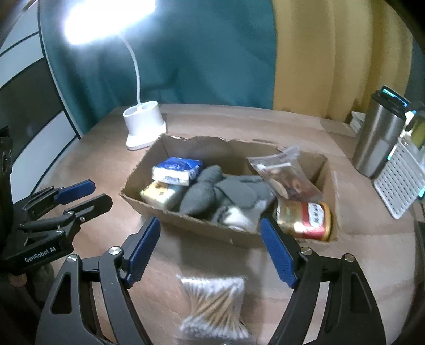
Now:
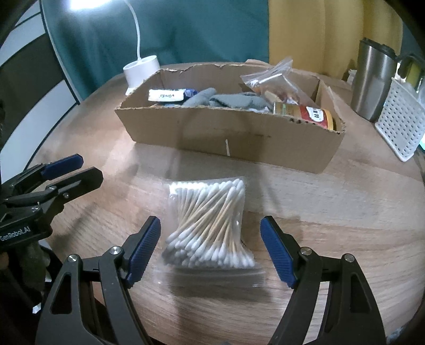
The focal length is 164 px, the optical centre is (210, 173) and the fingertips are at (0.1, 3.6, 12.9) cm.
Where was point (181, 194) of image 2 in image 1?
[193, 288]
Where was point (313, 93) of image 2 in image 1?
[316, 170]
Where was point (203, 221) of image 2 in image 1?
[212, 312]
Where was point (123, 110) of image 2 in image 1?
[129, 199]
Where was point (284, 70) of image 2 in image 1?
[292, 159]
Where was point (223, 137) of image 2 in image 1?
[227, 234]
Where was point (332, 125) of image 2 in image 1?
[329, 224]
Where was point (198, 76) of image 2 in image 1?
[203, 147]
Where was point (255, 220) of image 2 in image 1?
[252, 300]
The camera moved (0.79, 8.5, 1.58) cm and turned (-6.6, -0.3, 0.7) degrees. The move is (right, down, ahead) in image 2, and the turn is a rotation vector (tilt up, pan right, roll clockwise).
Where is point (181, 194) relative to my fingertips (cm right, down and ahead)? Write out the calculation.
Match in image 1: (193, 288)
Lens distortion: too large to triangulate
Depth ≈ 13.7 cm
Right of the camera = (x - centre x) · depth / focal length = (181 - 210) · 13.7 / 164 = -2.4 cm
Down from the camera = (y - centre y) · depth / focal length = (194 - 173) · 13.7 / 164 = 1.8 cm
From the fingertips = (right, down, depth) - fingertips = (-2.4, 1.8, 13.7) - (0.1, 3.6, 12.9) = (-2.5, -1.8, 0.8) cm
Between the fingers? maybe
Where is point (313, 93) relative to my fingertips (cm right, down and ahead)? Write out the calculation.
Match in image 1: (316, 170)
Lens distortion: too large to triangulate
Depth ≈ 18.0 cm
Right of the camera ≈ 14.7 cm
Down from the camera ≈ -11.6 cm
From the fingertips = (right, down, depth) - fingertips = (14.7, -11.6, 18.0) - (0.1, 3.6, 12.9) = (14.6, -15.2, 5.1) cm
Between the fingers? no
